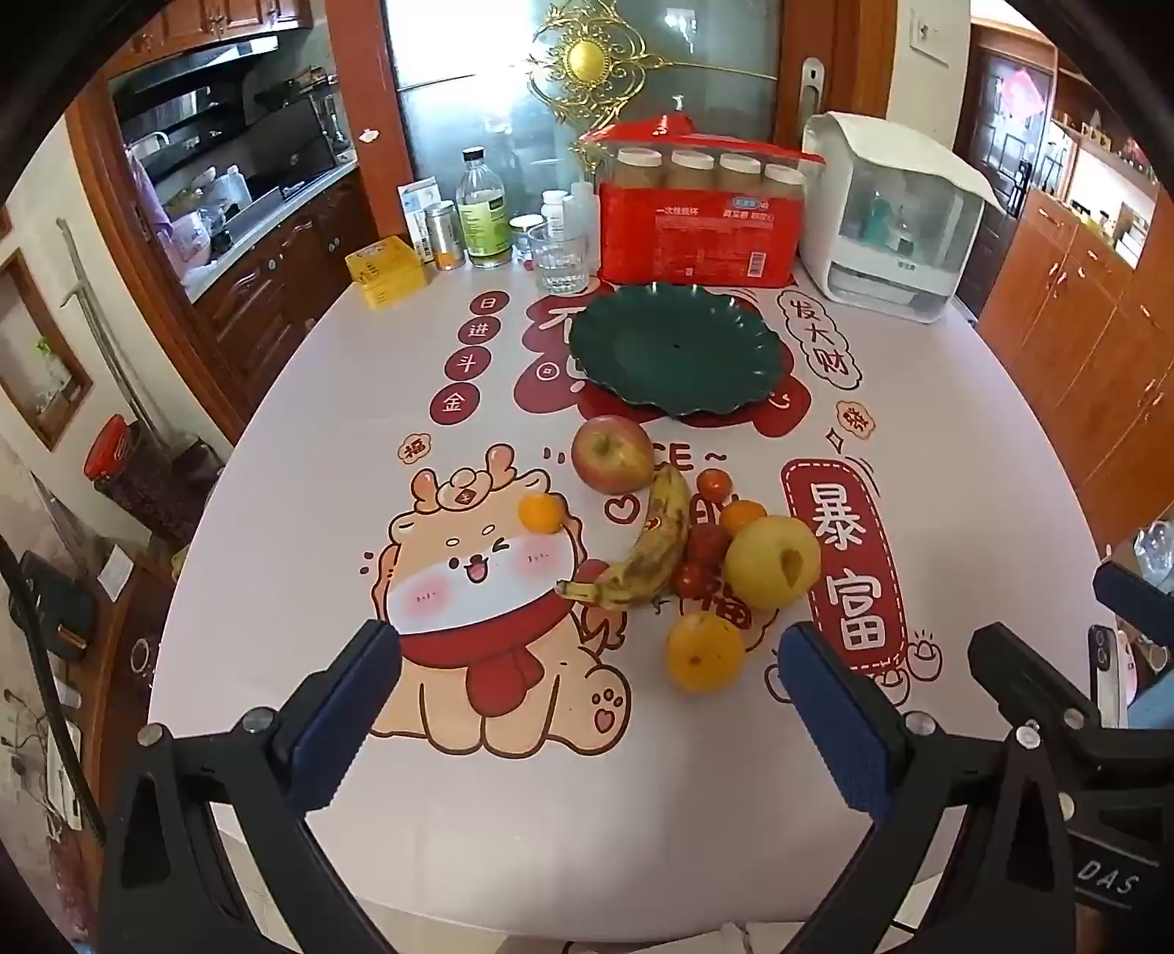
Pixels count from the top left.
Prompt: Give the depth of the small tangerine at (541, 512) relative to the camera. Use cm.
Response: 34.8 cm

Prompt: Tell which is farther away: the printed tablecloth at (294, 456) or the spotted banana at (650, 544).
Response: the printed tablecloth

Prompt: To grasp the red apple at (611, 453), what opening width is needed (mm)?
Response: 65 mm

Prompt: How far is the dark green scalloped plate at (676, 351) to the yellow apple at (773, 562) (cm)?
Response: 28.8 cm

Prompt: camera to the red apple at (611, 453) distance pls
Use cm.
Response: 34.5 cm

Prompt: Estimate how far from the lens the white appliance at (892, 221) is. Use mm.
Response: 435 mm

